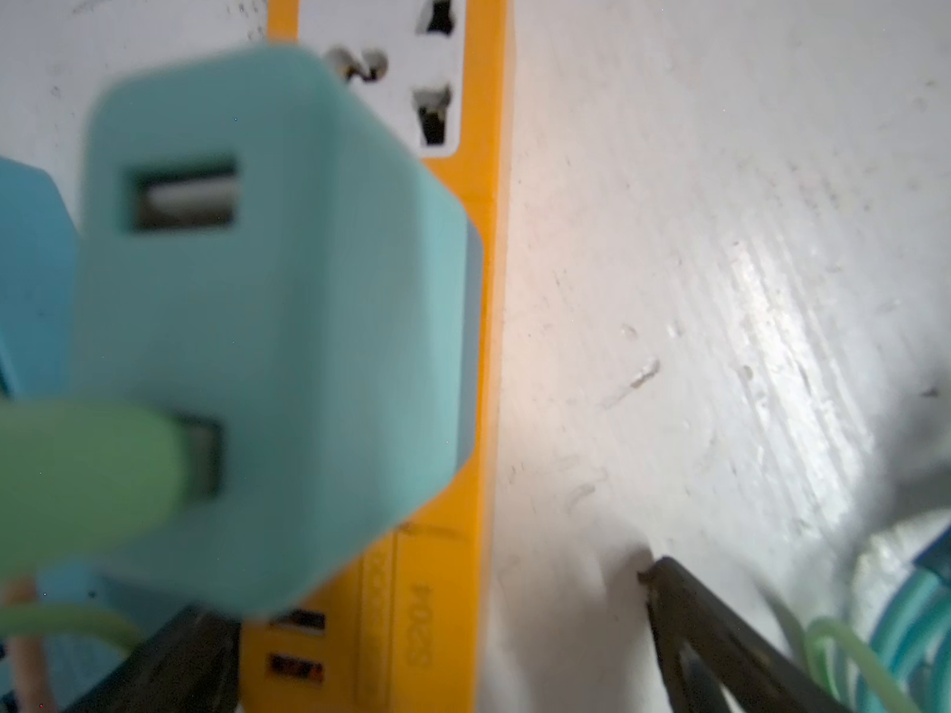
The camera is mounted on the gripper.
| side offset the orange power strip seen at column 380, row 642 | 14 mm to the left |
